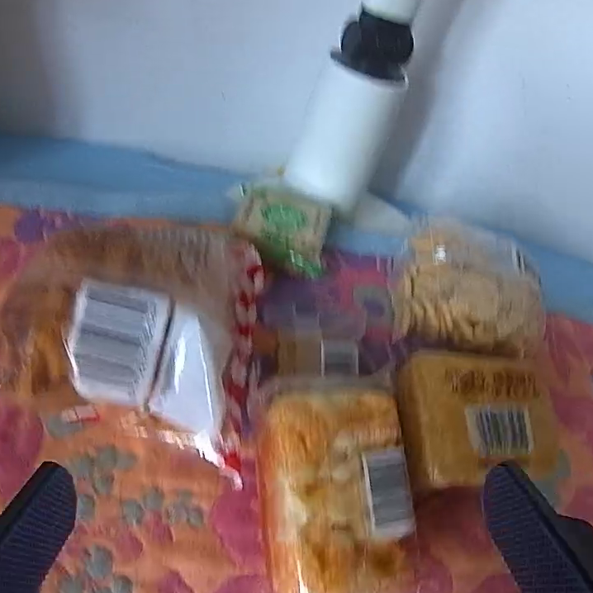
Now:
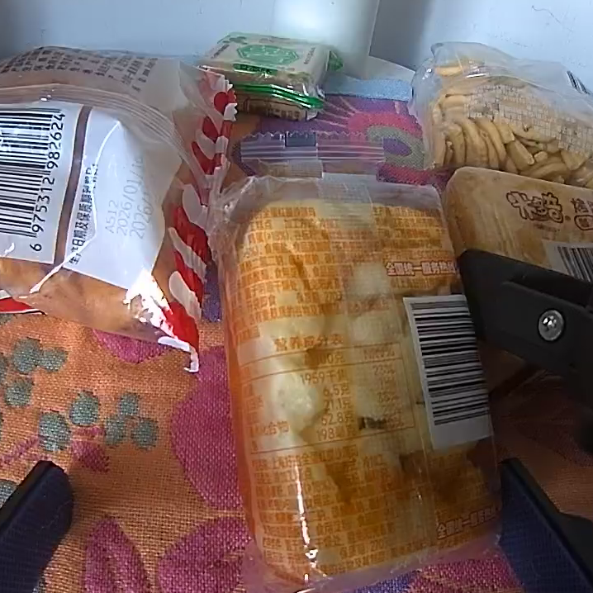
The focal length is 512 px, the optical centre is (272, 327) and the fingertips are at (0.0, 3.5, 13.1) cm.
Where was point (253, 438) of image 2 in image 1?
[273, 530]
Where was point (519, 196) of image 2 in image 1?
[454, 373]
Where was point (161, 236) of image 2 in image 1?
[220, 401]
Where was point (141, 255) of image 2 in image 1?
[207, 413]
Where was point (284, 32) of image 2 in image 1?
[297, 184]
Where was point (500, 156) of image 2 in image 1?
[448, 329]
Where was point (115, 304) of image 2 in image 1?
[183, 437]
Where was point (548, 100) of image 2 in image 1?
[493, 284]
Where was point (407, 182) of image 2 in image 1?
[375, 365]
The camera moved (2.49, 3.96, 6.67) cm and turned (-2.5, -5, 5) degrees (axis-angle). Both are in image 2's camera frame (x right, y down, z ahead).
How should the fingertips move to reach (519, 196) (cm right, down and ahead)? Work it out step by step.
Match in image 1: (454, 373)
Lens distortion: too large to triangulate
Estimated depth ≈ 12.7 cm
Right of the camera ≈ 6.8 cm
Down from the camera ≈ -3.6 cm
Offset = (right, down, depth) - fingertips = (6.8, -3.6, 12.7) - (0.0, 3.5, 13.1) = (6.8, -7.1, -0.4) cm
If I closed now, would that point be between the fingertips? no
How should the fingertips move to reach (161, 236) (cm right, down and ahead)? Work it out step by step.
Match in image 1: (220, 401)
Lens distortion: small
Corrected for the turn = (220, 401) rotated by (2.5, 5, -5) degrees = (271, 380)
Parallax in y = 380 - 236 = 144 px
Pixels from centre = 380 - 327 = 53 px
Depth = (focal length · move down - pixels from centre · move ahead) / parallax = (512 · 3.96 - 53 · 6.67) / 144 = (2027.52 - 353.51) / 144 = 1674.01 / 144 = 11.6 cm
Right of the camera = (x - centre x) · depth / focal length = (161 - 272) · 11.6 / 512 = -2.5 cm
Down from the camera = (y - centre y) · depth / focal length = (236 - 327) · 11.6 / 512 = -2.1 cm
Offset = (right, down, depth) - fingertips = (-2.5, -2.1, 11.6) - (0.0, 3.5, 13.1) = (-2.5, -5.6, -1.5) cm
If I closed now, would that point be between the fingertips? no
